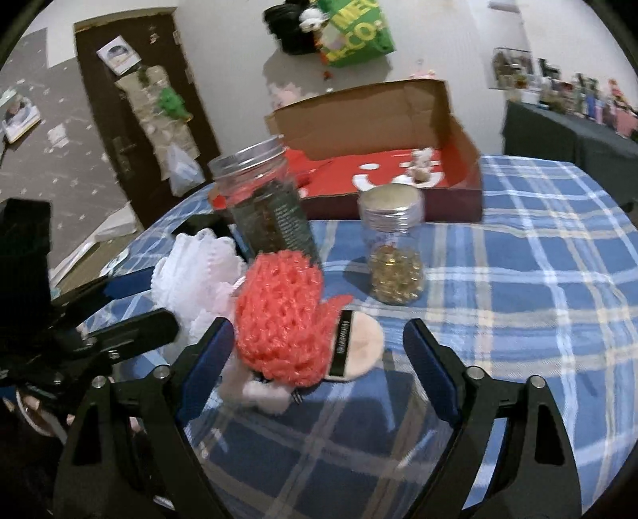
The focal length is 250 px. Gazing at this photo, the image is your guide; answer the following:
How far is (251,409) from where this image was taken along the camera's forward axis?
0.14m

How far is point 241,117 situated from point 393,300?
1647mm

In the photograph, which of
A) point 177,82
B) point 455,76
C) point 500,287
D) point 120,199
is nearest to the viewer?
point 500,287

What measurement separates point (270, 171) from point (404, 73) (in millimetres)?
1215

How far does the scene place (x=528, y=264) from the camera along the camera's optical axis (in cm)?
15.2

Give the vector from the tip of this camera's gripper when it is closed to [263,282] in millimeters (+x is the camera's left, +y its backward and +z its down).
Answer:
(30, -1, -22)

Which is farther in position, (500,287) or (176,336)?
(500,287)

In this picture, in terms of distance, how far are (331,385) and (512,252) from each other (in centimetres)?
18.8

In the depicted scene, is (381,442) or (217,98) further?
(217,98)

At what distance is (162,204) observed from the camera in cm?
123.2

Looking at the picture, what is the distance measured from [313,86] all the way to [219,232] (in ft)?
4.15

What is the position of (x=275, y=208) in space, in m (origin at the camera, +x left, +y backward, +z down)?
(0.029, -0.170, -0.032)

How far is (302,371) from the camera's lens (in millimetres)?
107

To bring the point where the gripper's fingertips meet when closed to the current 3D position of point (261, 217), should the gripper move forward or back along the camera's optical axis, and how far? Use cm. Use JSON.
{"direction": "forward", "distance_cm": 4.1}

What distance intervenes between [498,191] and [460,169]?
6.0 cm

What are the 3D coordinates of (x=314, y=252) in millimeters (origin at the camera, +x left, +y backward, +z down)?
(2, -208, -2)

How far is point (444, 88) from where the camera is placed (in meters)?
0.31

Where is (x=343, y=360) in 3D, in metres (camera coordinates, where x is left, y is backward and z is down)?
(-0.016, -0.140, 0.064)

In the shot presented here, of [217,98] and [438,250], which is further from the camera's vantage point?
[217,98]

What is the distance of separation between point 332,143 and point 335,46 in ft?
2.50

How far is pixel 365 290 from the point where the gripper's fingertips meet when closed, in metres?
0.07

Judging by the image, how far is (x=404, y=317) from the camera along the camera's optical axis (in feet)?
0.53

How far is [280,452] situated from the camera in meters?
0.11

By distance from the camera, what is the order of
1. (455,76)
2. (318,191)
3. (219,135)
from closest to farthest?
1. (318,191)
2. (455,76)
3. (219,135)

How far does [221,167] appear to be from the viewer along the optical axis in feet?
0.49

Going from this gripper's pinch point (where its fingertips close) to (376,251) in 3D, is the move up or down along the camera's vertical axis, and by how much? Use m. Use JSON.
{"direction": "up", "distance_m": 0.038}

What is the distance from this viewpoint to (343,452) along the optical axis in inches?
3.98
